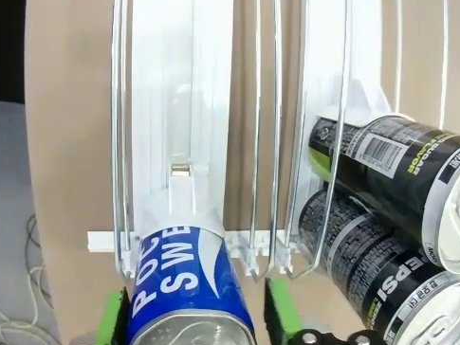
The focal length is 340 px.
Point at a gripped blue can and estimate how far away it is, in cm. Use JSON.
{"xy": [193, 344], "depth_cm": 11.2}
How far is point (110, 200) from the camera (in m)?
0.244
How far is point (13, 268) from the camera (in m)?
1.256
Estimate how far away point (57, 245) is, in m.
0.255
